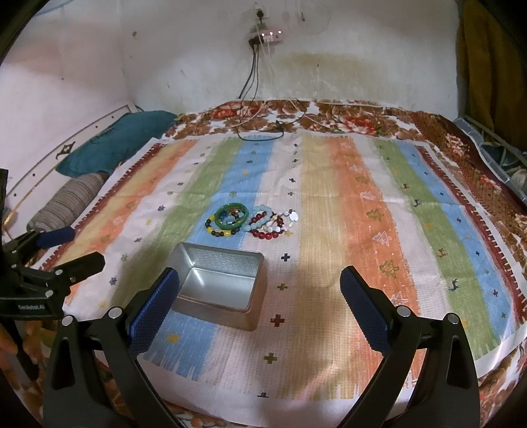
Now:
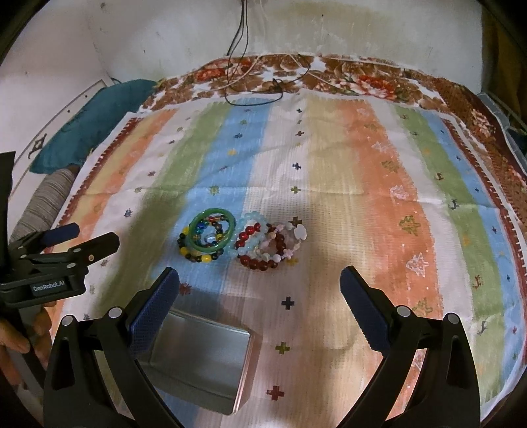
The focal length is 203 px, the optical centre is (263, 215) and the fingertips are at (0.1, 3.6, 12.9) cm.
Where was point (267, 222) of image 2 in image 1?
[271, 211]
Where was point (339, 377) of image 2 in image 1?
[326, 307]
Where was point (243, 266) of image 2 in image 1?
[254, 237]
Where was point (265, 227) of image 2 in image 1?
[270, 213]
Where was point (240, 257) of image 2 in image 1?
[252, 231]
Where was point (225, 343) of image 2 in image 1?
[238, 284]
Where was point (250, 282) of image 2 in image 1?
[259, 247]
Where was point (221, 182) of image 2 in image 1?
[238, 189]
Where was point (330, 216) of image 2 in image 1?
[315, 209]
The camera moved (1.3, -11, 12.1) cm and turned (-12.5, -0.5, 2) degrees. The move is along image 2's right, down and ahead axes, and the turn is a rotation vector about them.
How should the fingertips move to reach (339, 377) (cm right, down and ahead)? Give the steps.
Same point in image 1: (326, 307)
Lens distortion: too large to triangulate
Depth ~ 16.1 cm
Right of the camera ~ 8.5 cm
Down from the camera ~ 18.3 cm
Offset = (right, down, depth) - fingertips = (8.5, 18.3, 16.1) - (0.1, 3.6, 12.9) = (8.4, 14.7, 3.2) cm
If I closed now, would that point be between the fingertips? no
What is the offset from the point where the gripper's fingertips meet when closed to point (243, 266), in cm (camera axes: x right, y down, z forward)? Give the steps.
Same point in image 1: (254, 237)
Lens distortion: small
Without the rotation = (254, 237) rotated by (12.5, 0.5, -2) degrees = (256, 193)
Disparity in y = 193 - 266 = -73 px
Pixels from centre = 193 - 215 = -22 px
Depth = (focal length * move down - pixels from centre * move ahead) / disparity = (203 * (-11) - (-22) * 12.1) / (-73) = (-2233 - (-266.2)) / (-73) = -1966.8 / (-73) = 26.9 cm
Right of the camera ~ -2.7 cm
Down from the camera ~ 6.9 cm
Offset = (right, down, depth) - fingertips = (-2.7, 6.9, 26.9) - (0.1, 3.6, 12.9) = (-2.8, 3.3, 14.0) cm
If I closed now, would that point be between the fingertips? no
